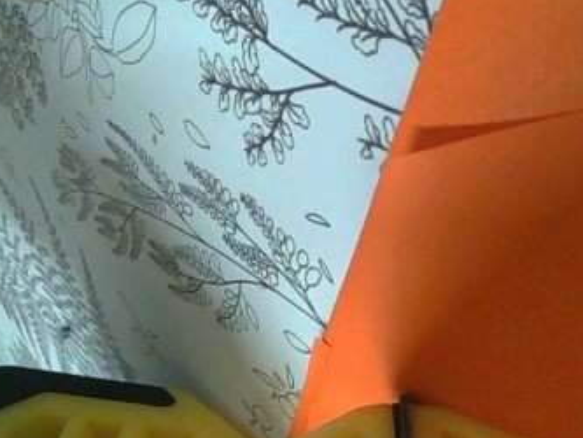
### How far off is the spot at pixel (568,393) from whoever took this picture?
6.7 cm.

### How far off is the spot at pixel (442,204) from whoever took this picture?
7.2 cm.

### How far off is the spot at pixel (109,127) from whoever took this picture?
14.0 cm.

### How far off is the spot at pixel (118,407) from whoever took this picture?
14.9 cm.

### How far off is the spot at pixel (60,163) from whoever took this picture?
17.3 cm.

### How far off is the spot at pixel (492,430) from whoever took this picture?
7.9 cm.

